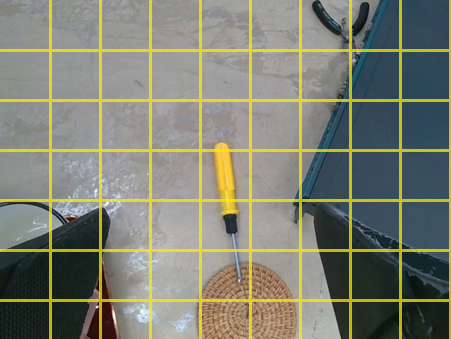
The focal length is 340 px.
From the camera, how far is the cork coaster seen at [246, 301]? 12.9 in
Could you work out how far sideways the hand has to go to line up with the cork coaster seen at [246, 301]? right 0.9 in
